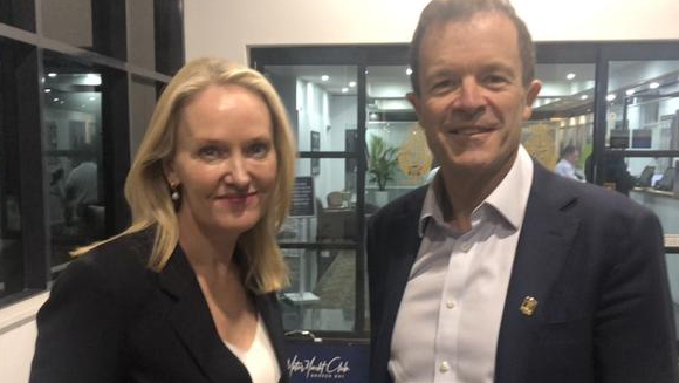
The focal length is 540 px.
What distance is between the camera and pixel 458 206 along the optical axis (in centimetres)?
128

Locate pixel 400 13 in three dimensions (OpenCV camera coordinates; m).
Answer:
(0.48, -1.38, 4.15)

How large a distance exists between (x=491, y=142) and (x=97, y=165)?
11.2ft

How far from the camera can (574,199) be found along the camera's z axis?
113cm

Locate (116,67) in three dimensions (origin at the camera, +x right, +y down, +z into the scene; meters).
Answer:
(-1.52, -0.85, 3.70)

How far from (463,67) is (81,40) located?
3.15 metres

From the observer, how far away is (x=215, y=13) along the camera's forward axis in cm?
431

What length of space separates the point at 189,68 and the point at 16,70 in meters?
2.06

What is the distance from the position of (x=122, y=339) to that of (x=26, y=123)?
221 centimetres

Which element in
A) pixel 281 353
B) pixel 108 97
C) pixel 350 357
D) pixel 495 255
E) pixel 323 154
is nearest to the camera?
pixel 495 255

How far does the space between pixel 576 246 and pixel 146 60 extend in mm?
4142

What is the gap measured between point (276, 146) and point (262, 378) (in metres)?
0.58

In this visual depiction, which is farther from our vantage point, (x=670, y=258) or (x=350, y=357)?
(x=670, y=258)

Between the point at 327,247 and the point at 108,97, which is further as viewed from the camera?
the point at 327,247

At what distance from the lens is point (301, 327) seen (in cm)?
475

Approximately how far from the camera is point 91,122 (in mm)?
3805

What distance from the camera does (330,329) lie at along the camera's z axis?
4.66 metres

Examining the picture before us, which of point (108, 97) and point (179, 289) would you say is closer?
point (179, 289)

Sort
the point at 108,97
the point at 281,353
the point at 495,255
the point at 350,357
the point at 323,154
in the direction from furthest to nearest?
the point at 323,154, the point at 108,97, the point at 350,357, the point at 281,353, the point at 495,255

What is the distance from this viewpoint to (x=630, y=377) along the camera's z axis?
1007 mm

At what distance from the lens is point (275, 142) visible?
139cm

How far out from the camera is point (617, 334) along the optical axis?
3.32 feet

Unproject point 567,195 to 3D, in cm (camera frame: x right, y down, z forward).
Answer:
(49, 1, 115)
